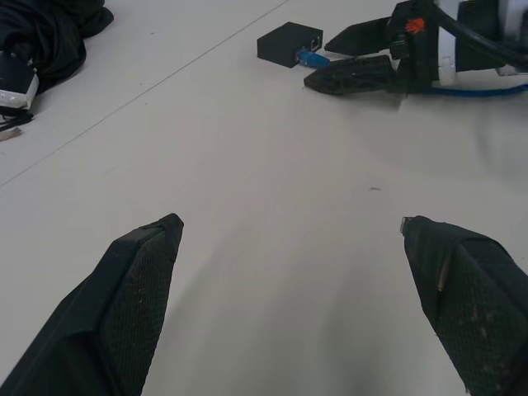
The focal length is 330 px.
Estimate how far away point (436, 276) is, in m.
0.08
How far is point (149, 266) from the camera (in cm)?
7.7
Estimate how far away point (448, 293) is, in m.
0.08
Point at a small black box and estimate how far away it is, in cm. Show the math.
Pixel: (277, 47)
Edges: (261, 37), (314, 51)
Size in pixels = √((314 - 261)² + (51 - 37)²) = 55 px
True size ≈ 5.4 cm
Depth = focal length · true size / size in pixels = 330 · 5.4 / 55 = 32.4 cm
